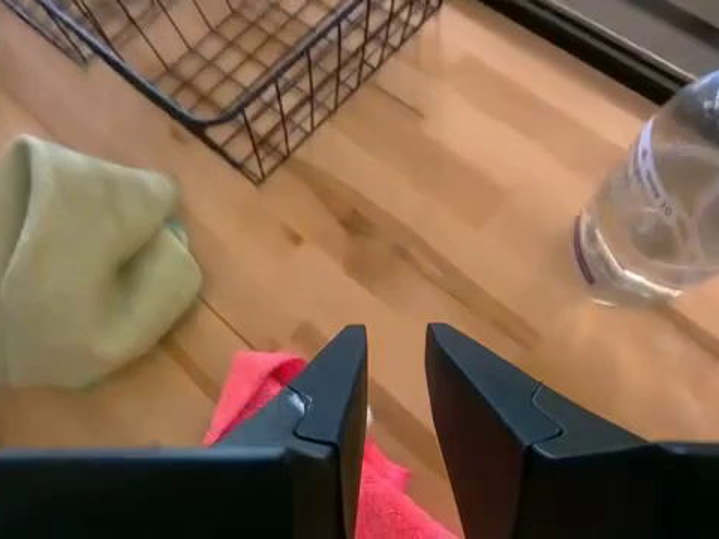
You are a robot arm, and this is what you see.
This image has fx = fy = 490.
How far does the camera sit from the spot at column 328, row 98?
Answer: 42.1 cm
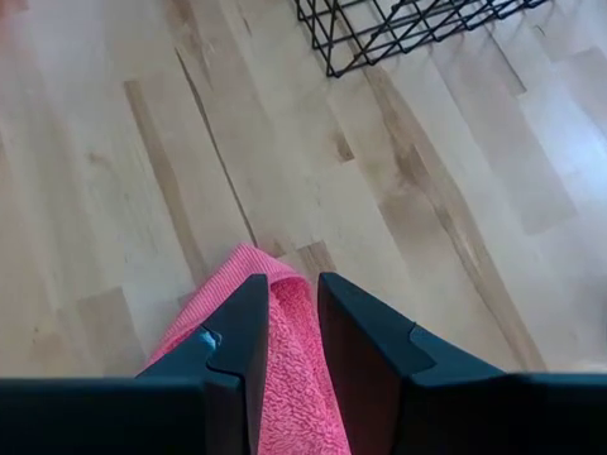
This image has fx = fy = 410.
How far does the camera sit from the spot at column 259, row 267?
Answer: 24.4 cm
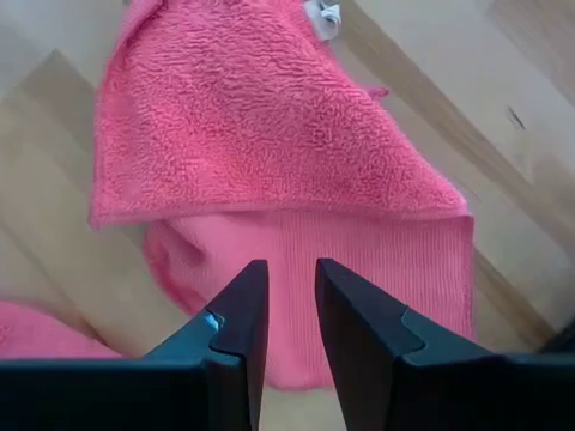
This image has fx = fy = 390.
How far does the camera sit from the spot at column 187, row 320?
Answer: 22.2 cm
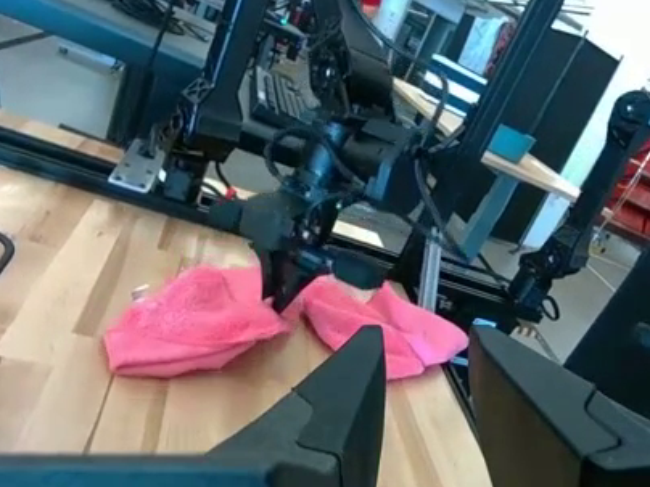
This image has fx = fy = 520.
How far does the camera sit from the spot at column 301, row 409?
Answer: 6.9 cm
